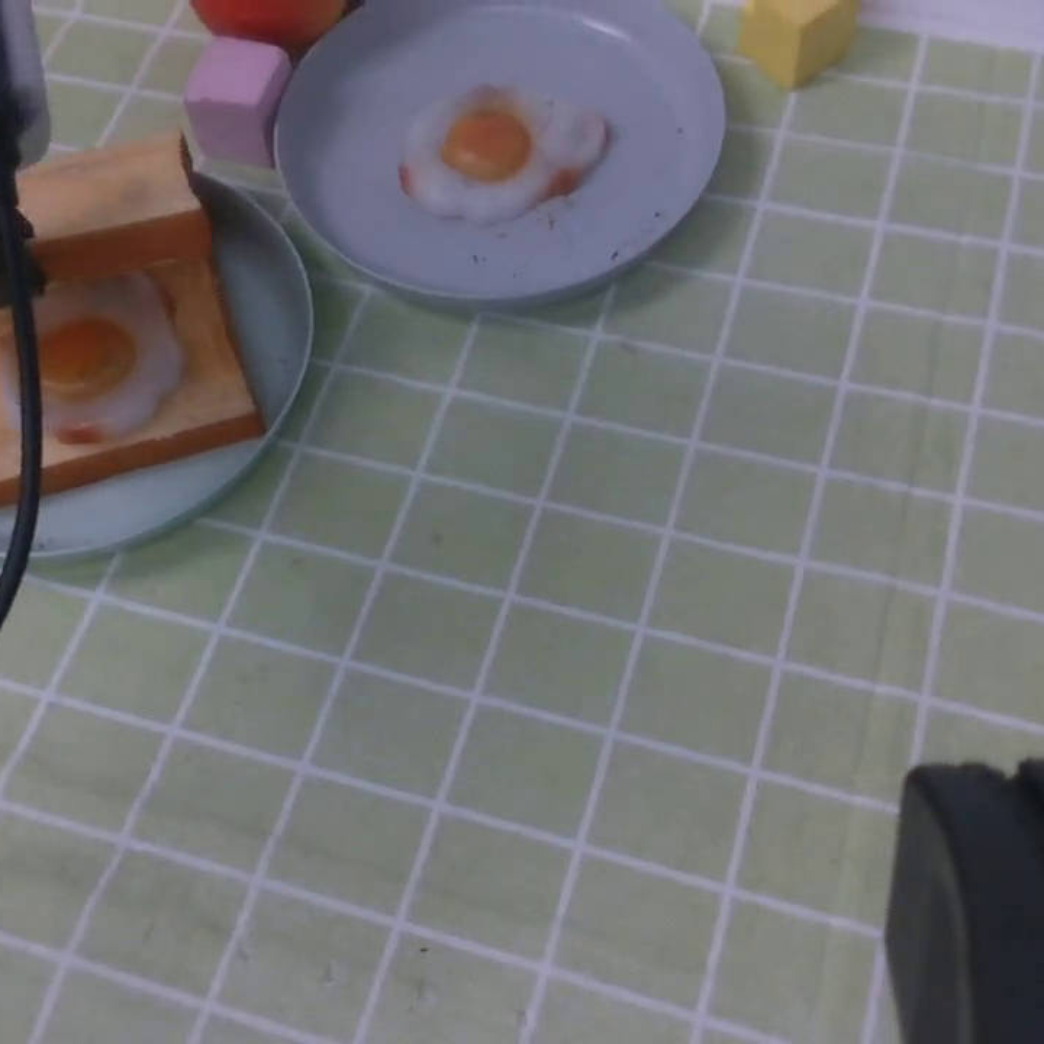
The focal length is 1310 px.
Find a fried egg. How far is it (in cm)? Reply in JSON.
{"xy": [505, 147], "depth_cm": 55.3}
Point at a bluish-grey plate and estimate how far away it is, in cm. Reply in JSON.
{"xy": [601, 52], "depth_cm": 58.8}
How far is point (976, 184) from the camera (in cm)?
54.2
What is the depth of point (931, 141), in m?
0.556
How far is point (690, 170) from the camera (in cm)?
54.6
